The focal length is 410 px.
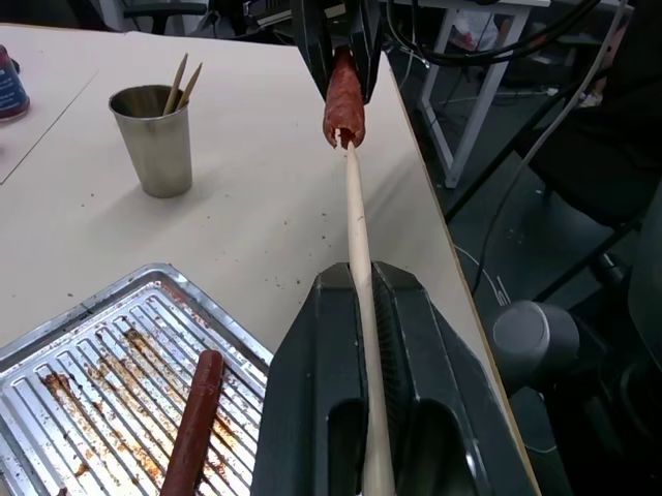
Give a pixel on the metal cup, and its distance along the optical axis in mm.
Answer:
(153, 140), 338 mm

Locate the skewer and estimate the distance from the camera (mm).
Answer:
(356, 207), 114 mm

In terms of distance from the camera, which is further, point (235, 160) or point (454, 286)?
point (235, 160)

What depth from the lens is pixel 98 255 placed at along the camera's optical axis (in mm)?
314

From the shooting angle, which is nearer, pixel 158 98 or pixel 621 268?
pixel 158 98

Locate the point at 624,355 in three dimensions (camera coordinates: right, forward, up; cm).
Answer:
(27.1, 36.9, -9.8)

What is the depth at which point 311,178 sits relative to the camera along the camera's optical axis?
1.380 ft

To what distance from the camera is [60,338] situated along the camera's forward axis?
10.00 inches

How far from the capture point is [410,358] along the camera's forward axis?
64 mm

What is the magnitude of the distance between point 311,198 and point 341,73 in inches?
8.75

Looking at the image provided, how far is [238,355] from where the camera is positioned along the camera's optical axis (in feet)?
0.845

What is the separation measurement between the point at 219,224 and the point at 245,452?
19.8cm

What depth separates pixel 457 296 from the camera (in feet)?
1.066

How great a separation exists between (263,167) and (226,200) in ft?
0.214

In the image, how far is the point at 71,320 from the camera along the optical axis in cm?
26.0

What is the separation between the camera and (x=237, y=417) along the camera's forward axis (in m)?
0.232

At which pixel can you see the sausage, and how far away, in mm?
(343,95), 166 mm

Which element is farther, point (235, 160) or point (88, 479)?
point (235, 160)

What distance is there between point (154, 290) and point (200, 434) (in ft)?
0.377

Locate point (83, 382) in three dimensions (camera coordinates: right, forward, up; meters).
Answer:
(-0.143, 0.236, -0.078)
